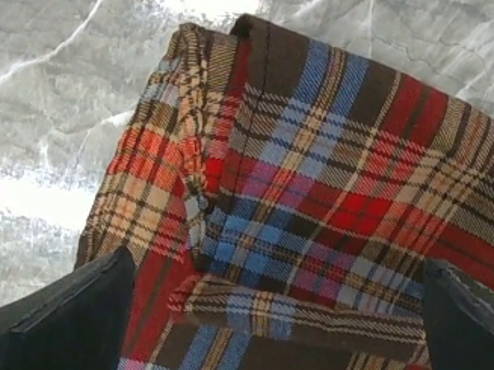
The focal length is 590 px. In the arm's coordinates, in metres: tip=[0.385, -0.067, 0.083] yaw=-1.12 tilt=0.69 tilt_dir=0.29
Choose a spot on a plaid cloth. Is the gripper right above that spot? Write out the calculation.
Plaid cloth: pixel (287, 180)
Spot straight below the gripper: (263, 217)
Gap right in the image ~ 0.007 m
Gap up in the image ~ 0.014 m
Image right, in the arm's axes = (cos(yaw), sin(yaw)) = (cos(-1.12), sin(-1.12)) = (0.436, -0.900)
Image up, in the arm's axes = (-sin(yaw), cos(yaw)) = (0.900, 0.436)
Move = gap right * image right + gap up * image up = 0.007 * (0.436, -0.900) + 0.014 * (0.900, 0.436) = (0.016, 0.000) m
Target = tip + move = (0.385, -0.067) + (0.016, 0.000) = (0.401, -0.067) m
Distance to move = sqrt(0.016**2 + 0.000**2) = 0.016 m
Lined up (within 0.02 m)? 0.016 < 0.02, so yes
